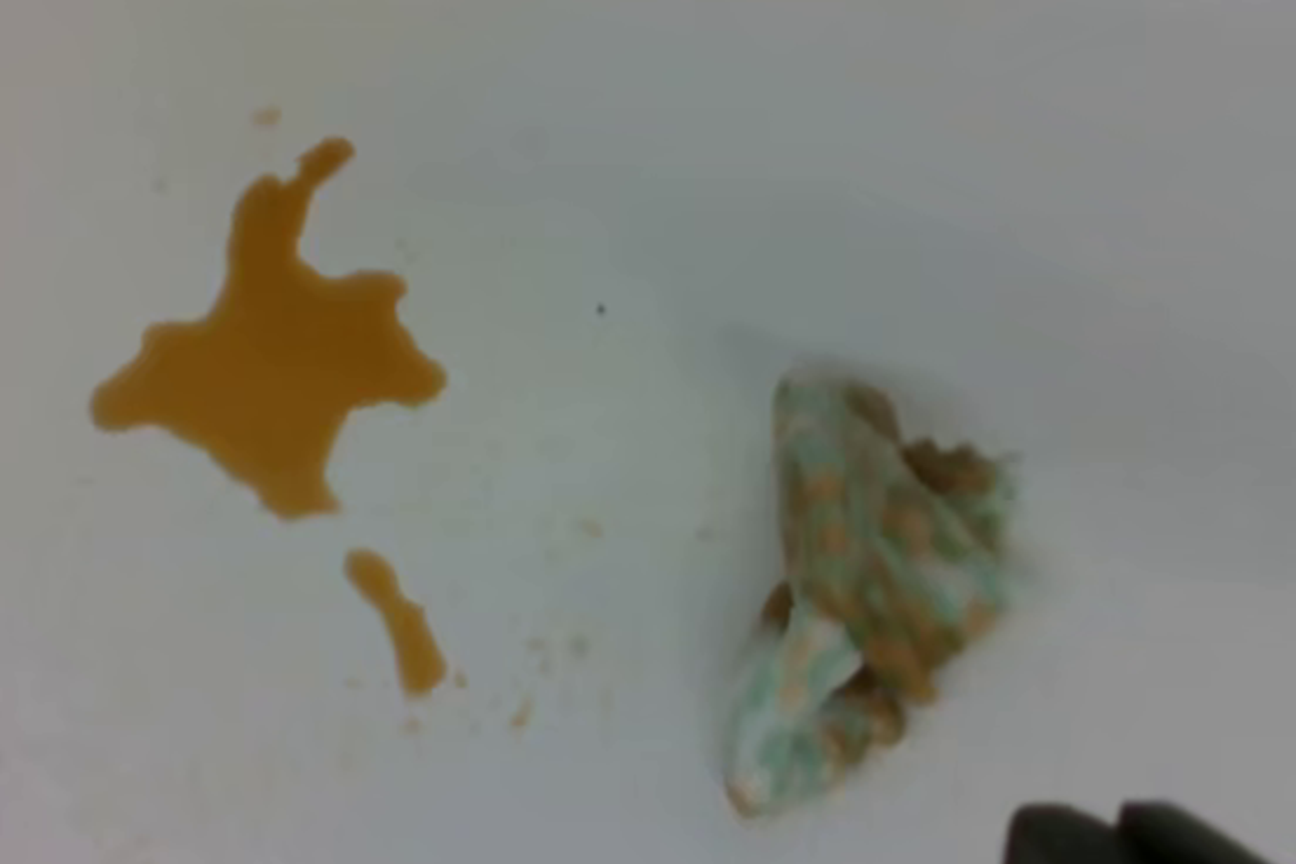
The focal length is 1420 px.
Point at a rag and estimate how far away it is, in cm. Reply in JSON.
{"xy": [862, 583], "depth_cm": 36.5}
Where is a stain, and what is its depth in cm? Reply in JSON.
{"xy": [275, 360], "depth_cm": 43.2}
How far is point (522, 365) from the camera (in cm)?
43.1
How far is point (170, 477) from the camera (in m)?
0.419
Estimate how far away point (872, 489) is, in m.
0.370
